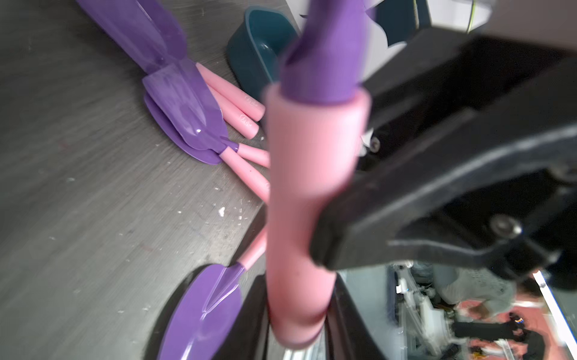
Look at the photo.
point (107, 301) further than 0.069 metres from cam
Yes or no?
Yes.
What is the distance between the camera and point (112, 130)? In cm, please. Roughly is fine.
Approximately 18 centimetres.
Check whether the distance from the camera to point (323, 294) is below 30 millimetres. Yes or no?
No.
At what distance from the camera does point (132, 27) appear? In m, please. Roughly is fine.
Approximately 0.19 metres.
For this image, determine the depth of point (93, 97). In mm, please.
Approximately 176 millimetres.
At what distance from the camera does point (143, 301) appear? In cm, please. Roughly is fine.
Approximately 17 centimetres.
